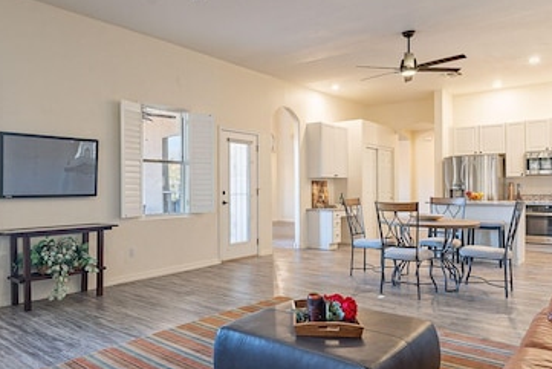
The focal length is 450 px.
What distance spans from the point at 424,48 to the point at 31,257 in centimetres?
560

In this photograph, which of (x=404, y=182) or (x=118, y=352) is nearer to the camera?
(x=118, y=352)

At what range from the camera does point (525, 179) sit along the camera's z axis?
364 inches

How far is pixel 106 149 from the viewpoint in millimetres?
5080

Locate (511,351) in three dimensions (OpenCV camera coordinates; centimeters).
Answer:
(158, 115, 337)

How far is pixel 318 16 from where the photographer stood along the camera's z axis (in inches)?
203

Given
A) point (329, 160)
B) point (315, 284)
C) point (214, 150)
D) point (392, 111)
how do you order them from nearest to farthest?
point (315, 284) < point (214, 150) < point (329, 160) < point (392, 111)

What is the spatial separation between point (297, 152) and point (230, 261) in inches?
106

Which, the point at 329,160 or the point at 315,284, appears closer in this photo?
the point at 315,284

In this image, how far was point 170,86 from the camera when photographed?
590 cm

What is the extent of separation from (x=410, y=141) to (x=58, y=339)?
32.1 feet

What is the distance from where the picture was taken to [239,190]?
7.26m

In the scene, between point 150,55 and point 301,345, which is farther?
point 150,55

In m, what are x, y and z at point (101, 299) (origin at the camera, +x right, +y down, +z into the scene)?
(-1.81, 1.18, 4.44)

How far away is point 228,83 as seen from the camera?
6914 millimetres

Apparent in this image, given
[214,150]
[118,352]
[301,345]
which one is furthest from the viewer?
[214,150]

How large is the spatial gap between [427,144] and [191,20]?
789cm

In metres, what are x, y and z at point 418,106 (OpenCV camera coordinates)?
(2.94, -1.66, 10.18)

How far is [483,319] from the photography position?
4182 mm

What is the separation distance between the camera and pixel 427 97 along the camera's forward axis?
32.6 ft

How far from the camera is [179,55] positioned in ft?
19.8

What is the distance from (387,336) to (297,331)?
46 cm

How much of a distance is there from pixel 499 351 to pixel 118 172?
4064 mm
